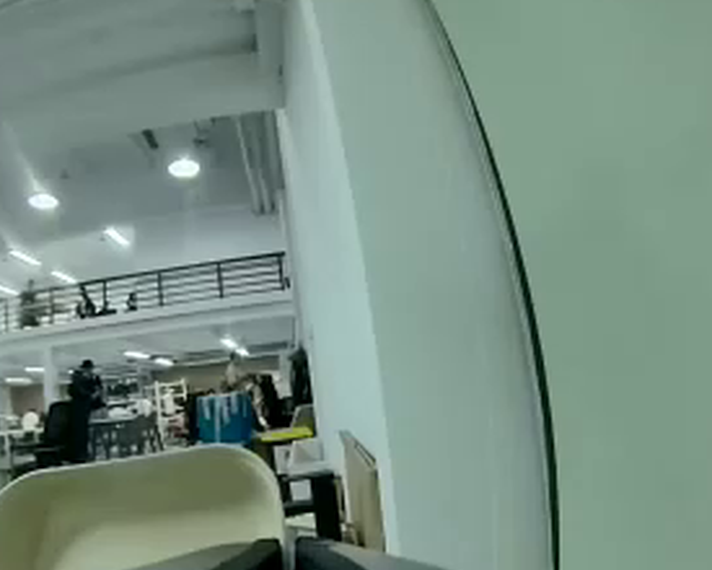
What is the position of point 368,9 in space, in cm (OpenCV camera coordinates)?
(4.3, -57.3, 74.0)

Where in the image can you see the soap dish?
[107, 524]

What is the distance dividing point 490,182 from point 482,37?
24.5 centimetres

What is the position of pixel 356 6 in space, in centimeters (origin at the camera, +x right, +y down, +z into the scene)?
(1.7, -58.0, 73.8)

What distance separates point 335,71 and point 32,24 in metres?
1.850

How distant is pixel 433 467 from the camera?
1.712 ft

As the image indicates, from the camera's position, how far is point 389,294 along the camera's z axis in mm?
582

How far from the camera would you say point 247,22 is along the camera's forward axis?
1832 mm

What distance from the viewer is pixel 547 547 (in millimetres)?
514

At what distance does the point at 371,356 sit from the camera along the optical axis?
22.88 inches

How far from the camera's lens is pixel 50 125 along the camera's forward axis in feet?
5.830

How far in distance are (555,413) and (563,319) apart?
0.450ft

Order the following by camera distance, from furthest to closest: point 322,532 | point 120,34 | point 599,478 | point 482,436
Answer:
point 120,34 > point 322,532 > point 482,436 > point 599,478

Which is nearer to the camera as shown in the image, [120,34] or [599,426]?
[599,426]

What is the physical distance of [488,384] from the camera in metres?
0.569

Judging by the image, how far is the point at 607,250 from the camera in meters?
0.442

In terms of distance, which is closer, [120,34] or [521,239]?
[521,239]

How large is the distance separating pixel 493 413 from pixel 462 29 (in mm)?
660
